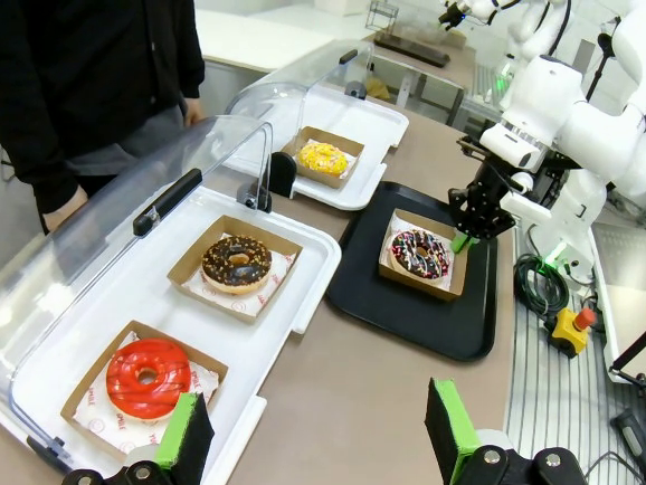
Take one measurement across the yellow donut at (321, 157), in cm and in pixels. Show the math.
Physical size ~ 9.0 cm
Edges: (300, 151), (347, 163)
Size in the image = sqrt((347 - 300)**2 + (163 - 151)**2) = 49 px
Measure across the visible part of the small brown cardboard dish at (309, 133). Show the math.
Physical size ~ 14.0 cm
Edges: (287, 143), (354, 168)
Size in the image = sqrt((354 - 287)**2 + (168 - 143)**2) = 72 px
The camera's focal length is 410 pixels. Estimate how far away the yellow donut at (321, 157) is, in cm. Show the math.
Depth = focal length * physical size / size in the image = 410 * 9.0 / 49 = 75.3 cm
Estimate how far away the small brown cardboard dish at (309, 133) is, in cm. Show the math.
Depth = focal length * physical size / size in the image = 410 * 14.0 / 72 = 79.7 cm
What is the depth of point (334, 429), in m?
0.432
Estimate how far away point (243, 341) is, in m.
0.487
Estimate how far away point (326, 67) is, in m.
0.710
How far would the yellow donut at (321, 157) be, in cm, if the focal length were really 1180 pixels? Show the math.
Depth = focal length * physical size / size in the image = 1180 * 9.0 / 49 = 216.7 cm
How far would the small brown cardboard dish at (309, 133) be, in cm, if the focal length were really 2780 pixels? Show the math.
Depth = focal length * physical size / size in the image = 2780 * 14.0 / 72 = 540.6 cm
